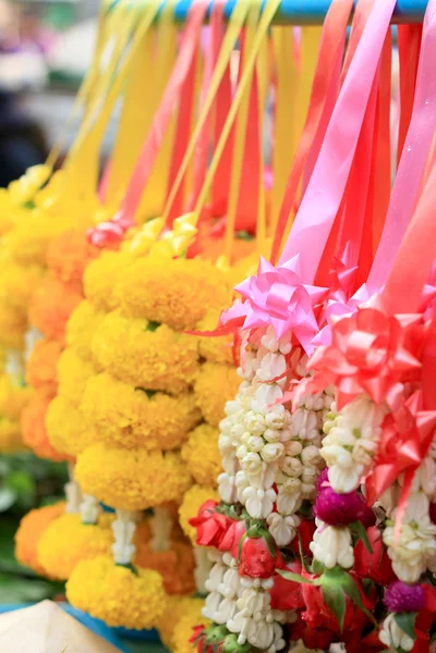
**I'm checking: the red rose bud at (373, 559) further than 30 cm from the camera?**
Yes.

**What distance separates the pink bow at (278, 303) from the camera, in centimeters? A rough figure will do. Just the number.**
65

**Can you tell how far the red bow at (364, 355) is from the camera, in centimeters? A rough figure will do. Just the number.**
58

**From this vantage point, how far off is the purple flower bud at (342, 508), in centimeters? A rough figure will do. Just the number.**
59

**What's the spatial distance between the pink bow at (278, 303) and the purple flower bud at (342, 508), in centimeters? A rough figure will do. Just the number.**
11

